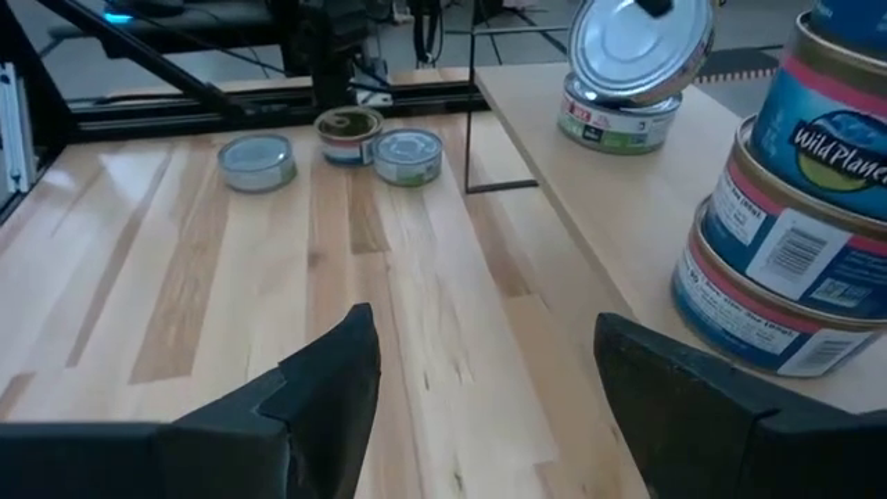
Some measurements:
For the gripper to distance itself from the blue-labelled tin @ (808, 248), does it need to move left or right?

Left

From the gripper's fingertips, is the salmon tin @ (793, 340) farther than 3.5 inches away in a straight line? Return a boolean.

True

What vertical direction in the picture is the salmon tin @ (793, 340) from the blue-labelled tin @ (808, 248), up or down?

Down

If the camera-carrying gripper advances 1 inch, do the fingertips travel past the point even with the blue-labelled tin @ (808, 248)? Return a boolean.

False

